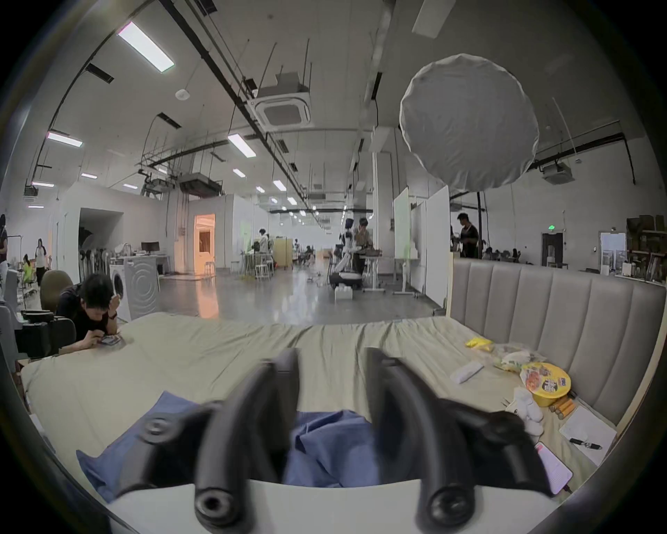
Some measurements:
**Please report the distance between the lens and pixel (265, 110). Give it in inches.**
Approximately 98.0 in

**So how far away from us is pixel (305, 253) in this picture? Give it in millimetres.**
Approximately 6960 mm

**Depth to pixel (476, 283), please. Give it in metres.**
Approximately 0.787 m

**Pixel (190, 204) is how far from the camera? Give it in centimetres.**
Approximately 624.6 cm

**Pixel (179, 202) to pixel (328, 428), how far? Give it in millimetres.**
Approximately 8408 mm

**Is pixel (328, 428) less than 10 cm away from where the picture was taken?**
No

